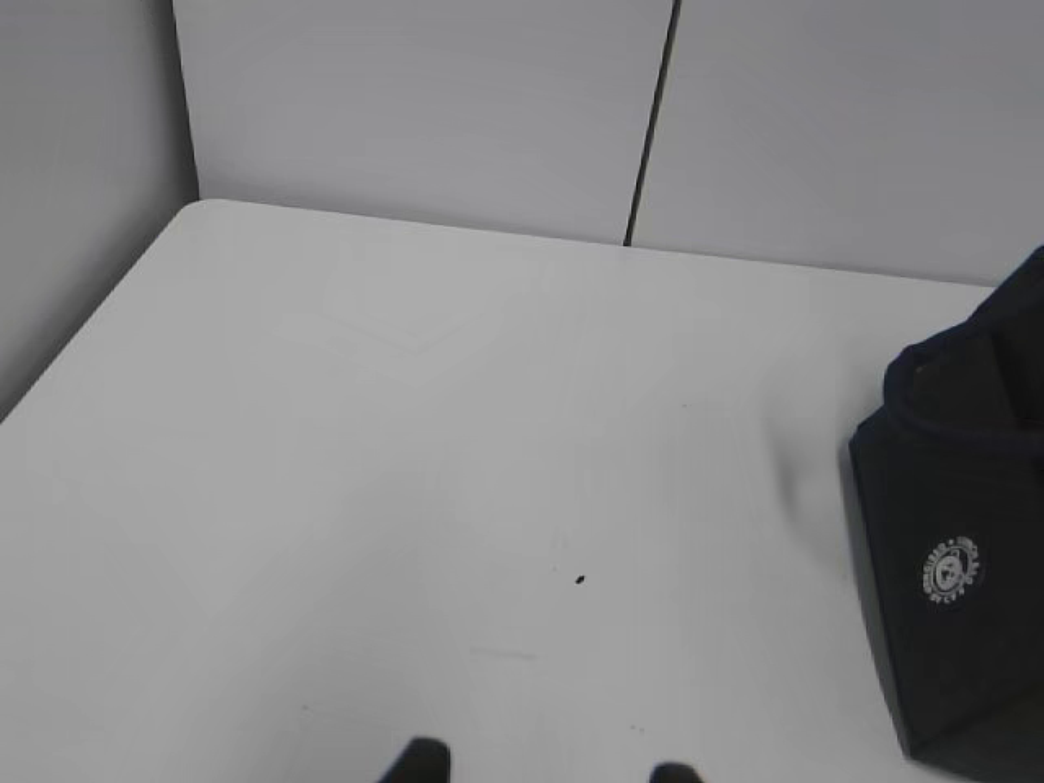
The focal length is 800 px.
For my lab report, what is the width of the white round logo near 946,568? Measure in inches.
0.9 inches
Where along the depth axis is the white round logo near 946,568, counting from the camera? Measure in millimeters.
336 millimeters
